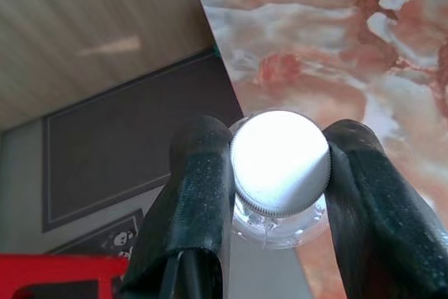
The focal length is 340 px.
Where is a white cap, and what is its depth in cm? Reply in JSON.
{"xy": [278, 148], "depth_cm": 8.8}
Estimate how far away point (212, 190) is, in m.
0.065
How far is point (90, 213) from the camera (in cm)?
105.0
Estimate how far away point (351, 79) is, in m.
0.273
